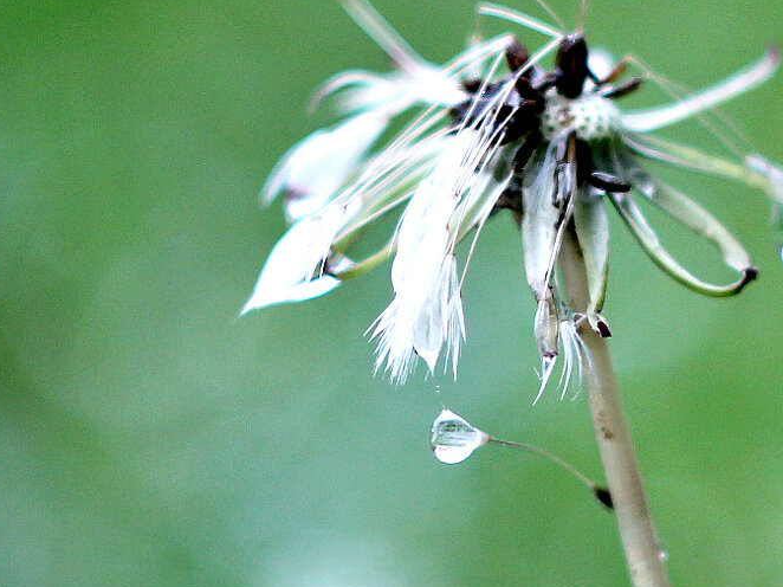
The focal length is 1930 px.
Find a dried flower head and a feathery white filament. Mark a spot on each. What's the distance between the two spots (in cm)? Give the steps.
Dried flower head: pixel (511, 166), depth ≈ 13.8 cm
Feathery white filament: pixel (432, 256), depth ≈ 13.4 cm
Offset in the image plane ≈ 0.9 cm
Depth offset = 13.8 - 13.4 = 0.4 cm
Distance = √(offset in the image plane² + depth offset²) = √(0.9² + 0.4²) = 1.0 cm
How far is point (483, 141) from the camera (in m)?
0.137
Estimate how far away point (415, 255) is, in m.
0.136
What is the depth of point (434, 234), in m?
0.136
